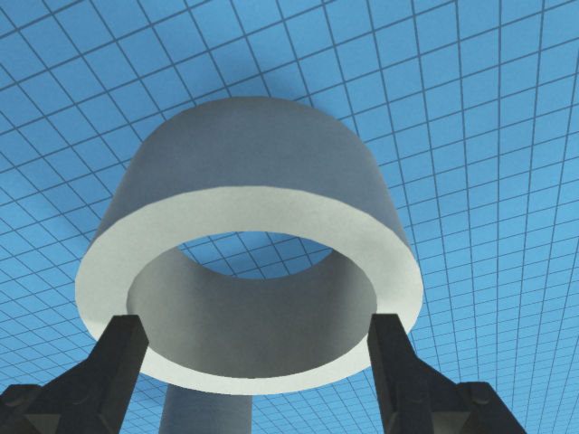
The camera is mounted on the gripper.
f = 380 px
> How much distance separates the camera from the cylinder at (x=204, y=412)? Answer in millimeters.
Along the camera's viewing axis, the cylinder at (x=204, y=412) is 214 millimeters out.
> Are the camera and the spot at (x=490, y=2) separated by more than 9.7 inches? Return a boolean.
False
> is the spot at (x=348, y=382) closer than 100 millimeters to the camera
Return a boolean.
False
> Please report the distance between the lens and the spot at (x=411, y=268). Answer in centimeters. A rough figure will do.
The distance from the camera to the spot at (x=411, y=268) is 11 centimeters.
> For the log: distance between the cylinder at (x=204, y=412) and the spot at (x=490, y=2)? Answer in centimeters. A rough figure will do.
As the crow flies, the cylinder at (x=204, y=412) to the spot at (x=490, y=2) is 23 centimeters.
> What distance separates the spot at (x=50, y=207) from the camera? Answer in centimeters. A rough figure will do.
The spot at (x=50, y=207) appears at a camera distance of 15 centimeters.
